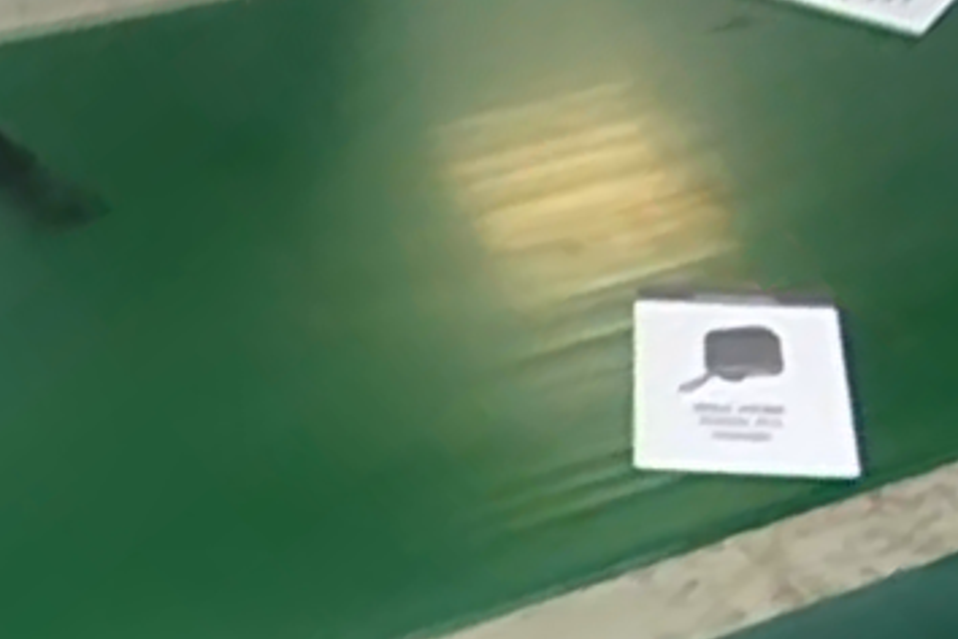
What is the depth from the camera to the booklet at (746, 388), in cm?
59.3
